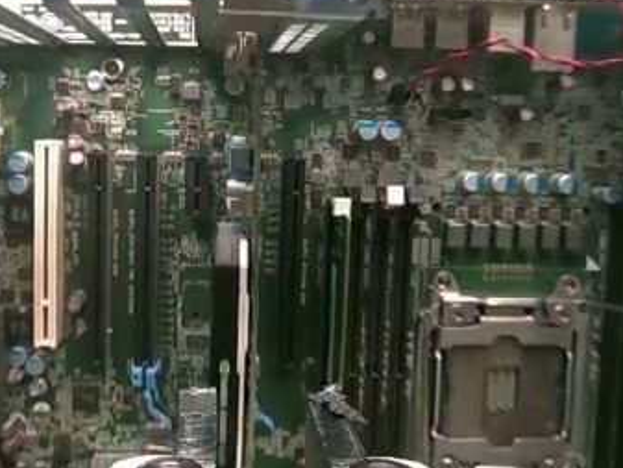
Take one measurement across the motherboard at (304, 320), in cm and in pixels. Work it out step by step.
Actual size ≈ 25.8 cm
Endpoints: (4, 341), (594, 301)
Size in pixels = √((594 − 4)² + (341 − 301)²) = 591 px
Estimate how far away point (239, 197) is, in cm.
24.8
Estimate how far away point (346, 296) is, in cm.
28.3
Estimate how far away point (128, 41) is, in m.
0.29
